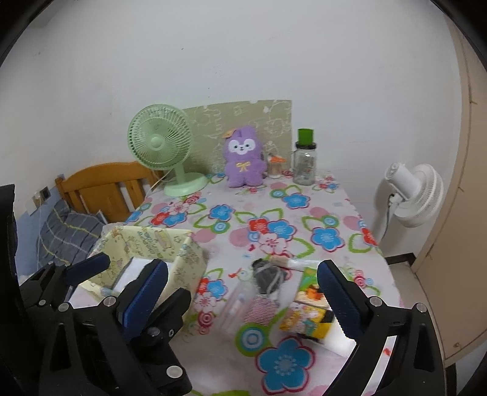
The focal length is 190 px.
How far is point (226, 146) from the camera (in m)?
0.643
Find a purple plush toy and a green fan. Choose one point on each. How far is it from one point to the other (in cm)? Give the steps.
Purple plush toy: pixel (246, 165), depth ≈ 61.3 cm
Green fan: pixel (159, 131), depth ≈ 47.6 cm
Gap in the image plane ≈ 26.5 cm
Depth gap = 61.3 - 47.6 = 13.7 cm
Distance = √(gap in the image plane² + depth gap²) = √(26.5² + 13.7²) = 29.8 cm
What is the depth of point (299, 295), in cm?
26.3
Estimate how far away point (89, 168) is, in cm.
77.2
